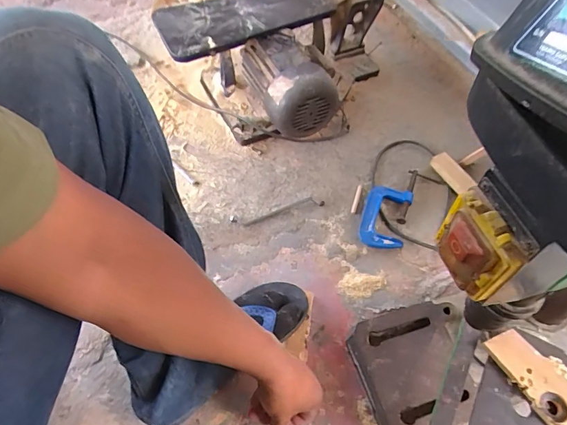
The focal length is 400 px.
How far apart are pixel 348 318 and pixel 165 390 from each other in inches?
11.98

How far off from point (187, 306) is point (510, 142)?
292 mm

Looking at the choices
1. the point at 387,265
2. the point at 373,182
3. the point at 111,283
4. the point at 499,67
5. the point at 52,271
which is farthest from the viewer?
the point at 373,182

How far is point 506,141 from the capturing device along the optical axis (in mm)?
184

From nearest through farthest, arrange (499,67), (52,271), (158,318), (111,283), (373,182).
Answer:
(499,67)
(52,271)
(111,283)
(158,318)
(373,182)

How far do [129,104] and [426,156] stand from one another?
65.0 centimetres

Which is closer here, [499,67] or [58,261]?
[499,67]

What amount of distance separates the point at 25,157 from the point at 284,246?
1.716 feet

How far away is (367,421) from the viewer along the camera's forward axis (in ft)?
1.896

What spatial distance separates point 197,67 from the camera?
1.022 m

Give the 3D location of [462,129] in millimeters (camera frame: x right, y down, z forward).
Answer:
(400, -186, 895)

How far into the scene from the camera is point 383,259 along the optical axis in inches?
28.30

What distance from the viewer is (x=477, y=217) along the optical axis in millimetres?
208

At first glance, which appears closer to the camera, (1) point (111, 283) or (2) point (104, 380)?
(1) point (111, 283)

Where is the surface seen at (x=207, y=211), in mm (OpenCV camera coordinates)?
(-147, -1, 785)

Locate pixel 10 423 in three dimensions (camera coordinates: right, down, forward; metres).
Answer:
(-0.223, 0.173, 0.330)

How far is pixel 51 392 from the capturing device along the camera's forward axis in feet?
1.259

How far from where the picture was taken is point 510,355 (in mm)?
436

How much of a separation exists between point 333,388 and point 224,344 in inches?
10.79

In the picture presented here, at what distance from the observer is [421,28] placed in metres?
0.995

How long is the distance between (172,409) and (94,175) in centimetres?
33.8

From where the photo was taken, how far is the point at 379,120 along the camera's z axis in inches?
35.72
